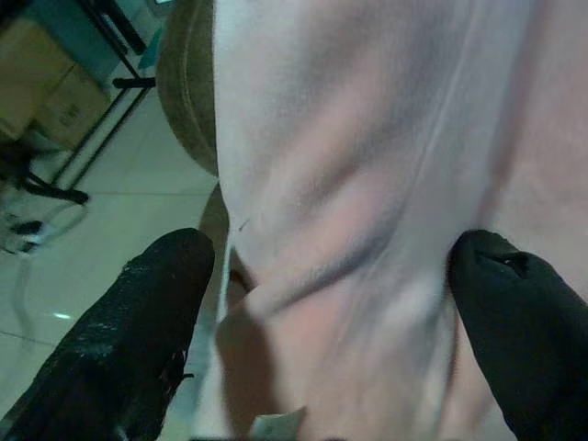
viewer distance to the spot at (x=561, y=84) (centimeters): 8.5
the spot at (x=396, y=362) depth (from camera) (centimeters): 9.5
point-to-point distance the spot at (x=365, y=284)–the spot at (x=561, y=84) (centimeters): 6.4
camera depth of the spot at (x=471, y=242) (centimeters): 8.0
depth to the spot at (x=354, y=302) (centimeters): 8.5
